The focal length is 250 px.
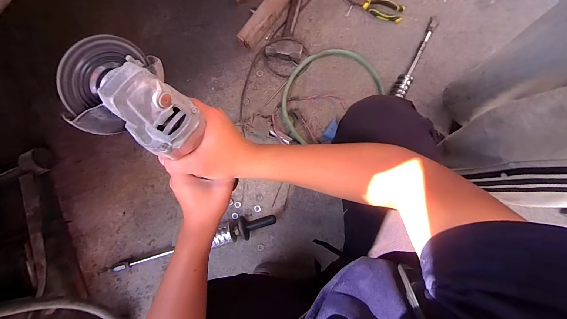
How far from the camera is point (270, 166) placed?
1.124ft

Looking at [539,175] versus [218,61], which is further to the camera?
[218,61]

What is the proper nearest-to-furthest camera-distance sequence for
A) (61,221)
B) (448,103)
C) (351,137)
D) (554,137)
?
(554,137) < (351,137) < (448,103) < (61,221)

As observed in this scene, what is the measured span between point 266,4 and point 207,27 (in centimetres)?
21.5

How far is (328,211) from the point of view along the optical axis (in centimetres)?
79.9

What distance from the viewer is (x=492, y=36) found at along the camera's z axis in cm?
81.3

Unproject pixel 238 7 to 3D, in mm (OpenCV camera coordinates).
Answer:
(-150, -509, 847)

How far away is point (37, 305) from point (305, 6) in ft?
3.435

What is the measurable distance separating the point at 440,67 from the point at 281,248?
774 mm

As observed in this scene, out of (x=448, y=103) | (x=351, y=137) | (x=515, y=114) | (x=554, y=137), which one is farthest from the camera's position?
(x=448, y=103)

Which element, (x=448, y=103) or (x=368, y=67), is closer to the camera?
(x=448, y=103)

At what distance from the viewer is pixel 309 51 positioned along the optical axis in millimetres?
829

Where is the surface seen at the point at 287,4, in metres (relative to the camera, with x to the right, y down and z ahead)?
(0.014, -0.505, 0.824)

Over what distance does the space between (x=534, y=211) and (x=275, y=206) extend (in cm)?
79.4

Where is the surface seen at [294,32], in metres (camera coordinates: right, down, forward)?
(0.035, -0.415, 0.827)

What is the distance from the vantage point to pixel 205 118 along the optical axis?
0.305 meters

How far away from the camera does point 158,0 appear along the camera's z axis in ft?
2.818

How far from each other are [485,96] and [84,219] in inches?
46.86

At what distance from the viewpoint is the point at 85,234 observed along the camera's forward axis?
829 mm

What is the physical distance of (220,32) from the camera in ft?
2.799

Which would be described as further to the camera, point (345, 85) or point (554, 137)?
point (345, 85)

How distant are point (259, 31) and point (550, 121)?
73.2 cm

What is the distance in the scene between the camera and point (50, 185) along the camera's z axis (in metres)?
0.815
